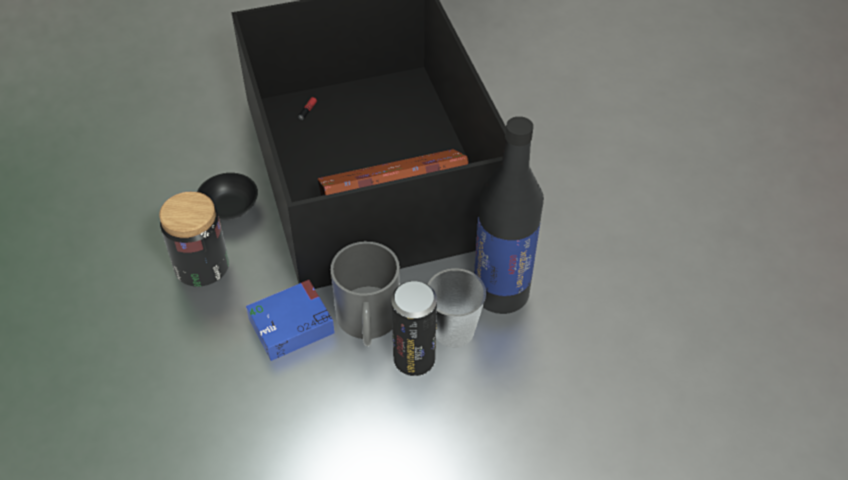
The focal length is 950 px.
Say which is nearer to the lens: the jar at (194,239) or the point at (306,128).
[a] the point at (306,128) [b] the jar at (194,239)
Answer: b
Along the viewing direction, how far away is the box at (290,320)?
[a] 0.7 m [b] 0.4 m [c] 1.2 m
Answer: c
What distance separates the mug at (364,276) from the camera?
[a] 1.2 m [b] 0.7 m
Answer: a
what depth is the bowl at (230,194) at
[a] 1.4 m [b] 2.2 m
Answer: a
